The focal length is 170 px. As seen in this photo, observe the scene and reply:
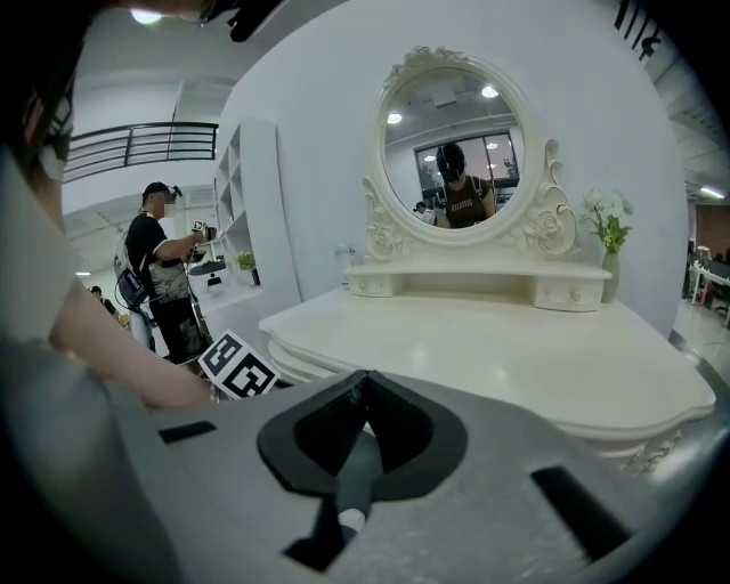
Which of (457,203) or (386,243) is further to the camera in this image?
(386,243)

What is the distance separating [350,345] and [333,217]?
64.8 centimetres

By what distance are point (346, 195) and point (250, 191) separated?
63.3 cm

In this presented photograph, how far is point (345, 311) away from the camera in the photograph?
1.581 feet

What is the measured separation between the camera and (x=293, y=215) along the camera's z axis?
3.141 ft

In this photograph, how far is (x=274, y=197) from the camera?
3.098 feet

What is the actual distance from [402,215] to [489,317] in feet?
1.323

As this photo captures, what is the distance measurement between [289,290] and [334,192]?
68.3cm

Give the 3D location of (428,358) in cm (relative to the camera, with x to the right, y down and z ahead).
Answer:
(9.2, 11.0, 24.4)

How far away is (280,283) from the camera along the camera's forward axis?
3.348 ft

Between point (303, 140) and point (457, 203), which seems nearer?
point (457, 203)

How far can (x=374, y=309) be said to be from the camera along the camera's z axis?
46.7 cm

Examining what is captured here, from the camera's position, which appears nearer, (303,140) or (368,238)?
(368,238)

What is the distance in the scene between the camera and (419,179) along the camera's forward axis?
50.8 centimetres

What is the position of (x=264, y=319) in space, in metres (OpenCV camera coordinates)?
(-0.328, 0.105, 0.491)

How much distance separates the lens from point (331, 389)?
8.1 centimetres

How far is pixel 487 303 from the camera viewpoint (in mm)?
384
